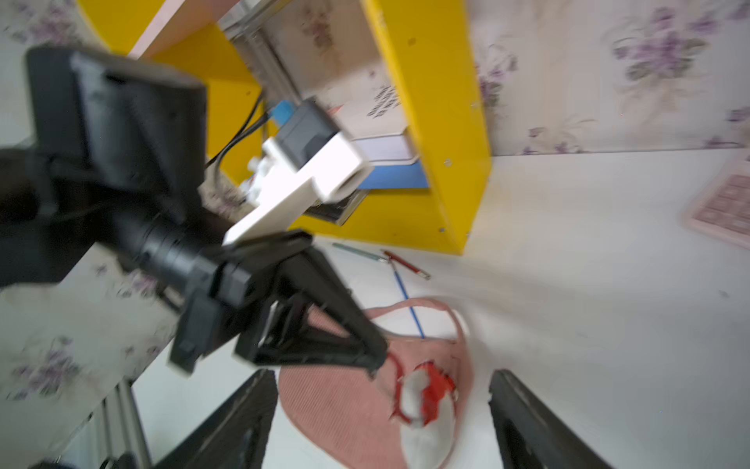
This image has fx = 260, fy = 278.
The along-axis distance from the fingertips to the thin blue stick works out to 32.7 cm.
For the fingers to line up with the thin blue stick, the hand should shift 2.2 cm right.
